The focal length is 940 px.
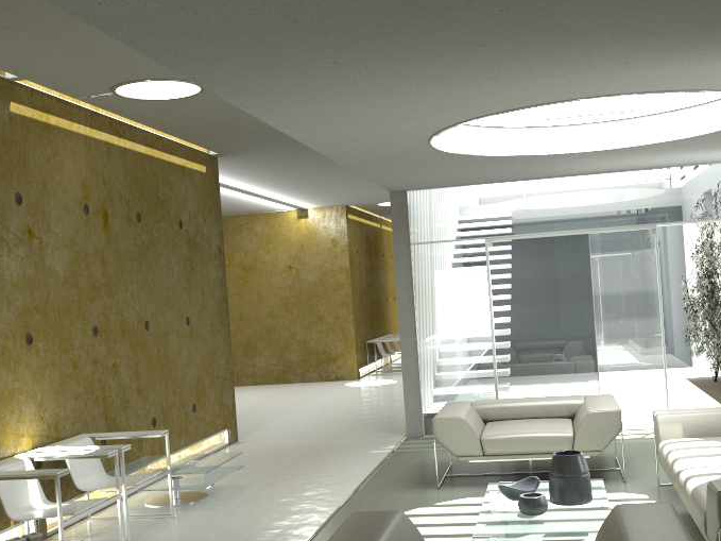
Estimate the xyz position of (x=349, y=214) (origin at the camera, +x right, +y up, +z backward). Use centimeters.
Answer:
(-20, 108, -1814)

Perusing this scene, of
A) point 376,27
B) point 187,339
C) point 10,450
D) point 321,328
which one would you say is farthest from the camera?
point 321,328

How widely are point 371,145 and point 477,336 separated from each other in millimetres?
3717

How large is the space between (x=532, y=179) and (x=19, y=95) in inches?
209

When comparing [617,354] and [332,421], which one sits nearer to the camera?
[617,354]

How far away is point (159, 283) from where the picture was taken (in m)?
9.12

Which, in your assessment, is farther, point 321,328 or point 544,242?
point 321,328

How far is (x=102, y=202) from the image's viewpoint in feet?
26.5

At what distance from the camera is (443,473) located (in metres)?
8.09

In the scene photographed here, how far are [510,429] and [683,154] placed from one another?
3302 mm

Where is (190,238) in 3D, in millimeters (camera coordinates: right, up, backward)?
(-1789, 333, -9992)

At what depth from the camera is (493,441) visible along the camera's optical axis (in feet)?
24.2

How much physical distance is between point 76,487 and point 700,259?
7971mm

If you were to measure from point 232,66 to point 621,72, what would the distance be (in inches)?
84.3

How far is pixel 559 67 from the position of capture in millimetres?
4916

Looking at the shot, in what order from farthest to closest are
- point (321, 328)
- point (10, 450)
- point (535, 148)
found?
point (321, 328), point (535, 148), point (10, 450)

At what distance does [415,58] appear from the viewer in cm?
454

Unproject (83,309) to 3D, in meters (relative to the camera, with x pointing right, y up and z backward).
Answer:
(-2.22, -0.32, -7.61)

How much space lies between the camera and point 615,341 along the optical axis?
983cm

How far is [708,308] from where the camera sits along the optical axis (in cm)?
1139

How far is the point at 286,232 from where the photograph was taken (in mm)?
18008

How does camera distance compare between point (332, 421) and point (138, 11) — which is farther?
point (332, 421)

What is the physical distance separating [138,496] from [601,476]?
3902mm
